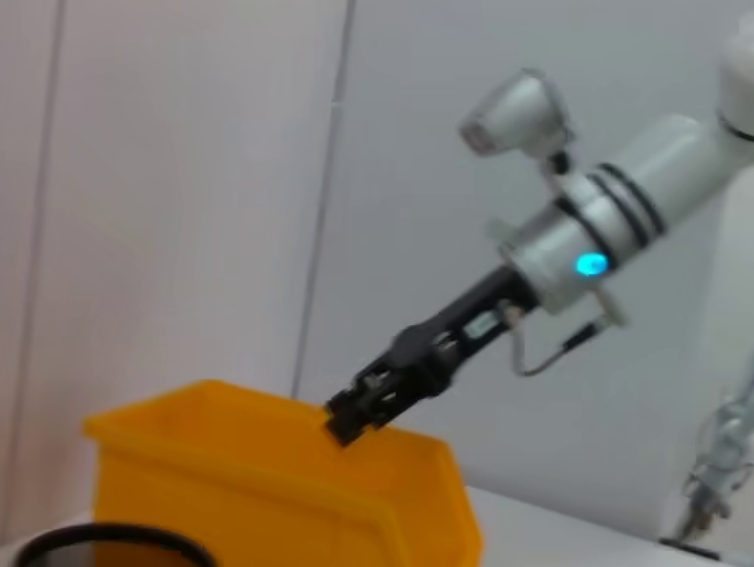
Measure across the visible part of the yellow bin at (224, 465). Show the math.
Real size ≈ 22.6 cm
Edge pixels: (97, 487), (463, 487)
Apparent size = 463 - 97 = 366 px
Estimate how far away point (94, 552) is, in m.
0.37
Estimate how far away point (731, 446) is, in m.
1.79
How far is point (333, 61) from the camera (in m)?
0.86
